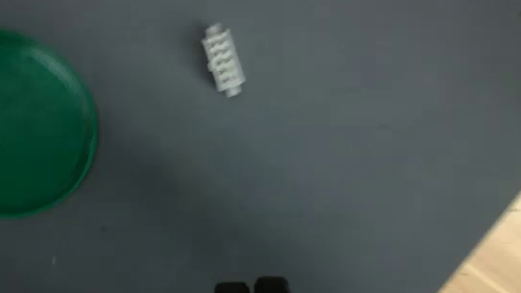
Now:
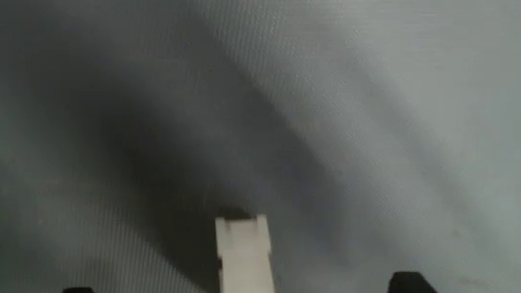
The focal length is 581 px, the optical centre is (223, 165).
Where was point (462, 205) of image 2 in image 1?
[310, 17]
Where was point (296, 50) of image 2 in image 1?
out of view
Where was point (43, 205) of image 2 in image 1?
[113, 59]
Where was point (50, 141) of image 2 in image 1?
[111, 25]
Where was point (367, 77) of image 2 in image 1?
out of view
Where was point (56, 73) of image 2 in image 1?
out of view
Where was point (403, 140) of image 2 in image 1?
out of view
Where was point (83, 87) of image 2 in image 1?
out of view
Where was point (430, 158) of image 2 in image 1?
out of view
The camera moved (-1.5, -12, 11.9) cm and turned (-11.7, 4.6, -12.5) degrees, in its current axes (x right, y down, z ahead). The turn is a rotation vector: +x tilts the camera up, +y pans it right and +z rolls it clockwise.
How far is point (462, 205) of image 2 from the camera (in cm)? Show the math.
In image 1: (310, 17)
Lens distortion: small
With the camera's turn undone = (310, 17) rotated by (11.7, -4.6, 12.5) degrees = (313, -95)
Disparity in y = -95 - 205 = -300 px
Pixels from centre = -95 - 165 = -260 px
Depth = (focal length * move down - pixels from centre * move ahead) / disparity = (581 * (-12) - (-260) * 11.9) / (-300) = (-6972 - (-3094)) / (-300) = -3878 / (-300) = 12.9 cm
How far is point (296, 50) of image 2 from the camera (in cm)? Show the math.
In image 1: out of view, so can't triangulate
Depth: about 11.4 cm
